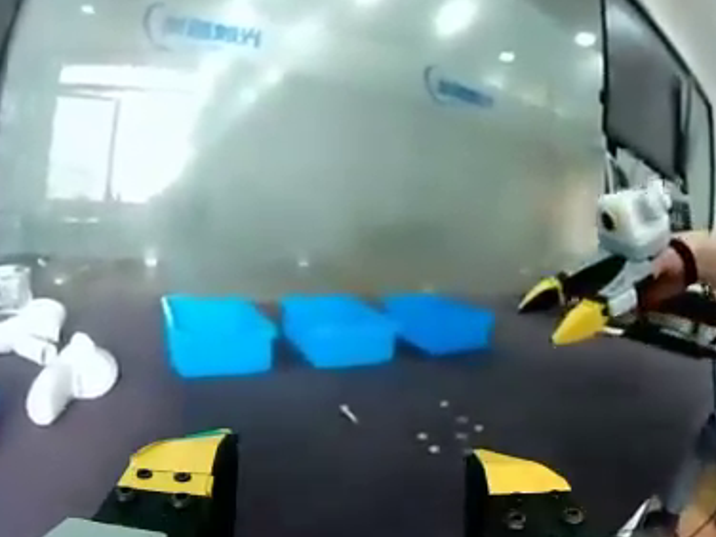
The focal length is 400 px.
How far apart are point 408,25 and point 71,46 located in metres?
0.757

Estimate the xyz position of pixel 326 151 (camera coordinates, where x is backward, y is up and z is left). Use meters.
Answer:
(-0.808, 0.242, 0.065)

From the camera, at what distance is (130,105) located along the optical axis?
621mm

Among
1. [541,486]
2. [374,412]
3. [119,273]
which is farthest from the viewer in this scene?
[119,273]

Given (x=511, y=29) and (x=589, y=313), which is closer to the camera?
(x=589, y=313)

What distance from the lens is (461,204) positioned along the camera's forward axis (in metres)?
0.982

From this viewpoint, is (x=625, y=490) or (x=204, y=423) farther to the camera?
(x=204, y=423)

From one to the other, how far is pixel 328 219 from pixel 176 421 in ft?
1.833

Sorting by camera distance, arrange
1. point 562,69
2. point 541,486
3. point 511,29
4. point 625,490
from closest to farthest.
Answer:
point 541,486 → point 625,490 → point 511,29 → point 562,69

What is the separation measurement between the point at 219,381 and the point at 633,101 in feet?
3.516

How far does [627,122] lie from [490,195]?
0.423 metres

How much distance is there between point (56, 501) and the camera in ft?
0.606

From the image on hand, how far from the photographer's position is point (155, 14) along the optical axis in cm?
60.6

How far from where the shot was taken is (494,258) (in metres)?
1.055

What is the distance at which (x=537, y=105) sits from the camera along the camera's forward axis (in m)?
1.077

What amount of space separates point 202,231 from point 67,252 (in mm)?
272

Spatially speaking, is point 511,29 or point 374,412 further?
point 511,29

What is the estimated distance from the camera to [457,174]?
96.5 cm

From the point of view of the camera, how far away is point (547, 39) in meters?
1.077

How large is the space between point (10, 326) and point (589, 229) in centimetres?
158.2

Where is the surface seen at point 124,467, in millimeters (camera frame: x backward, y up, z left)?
(-250, -155, 183)

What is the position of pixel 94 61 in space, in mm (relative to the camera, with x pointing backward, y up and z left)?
(-571, 396, 499)

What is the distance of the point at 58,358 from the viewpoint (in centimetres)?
30.9
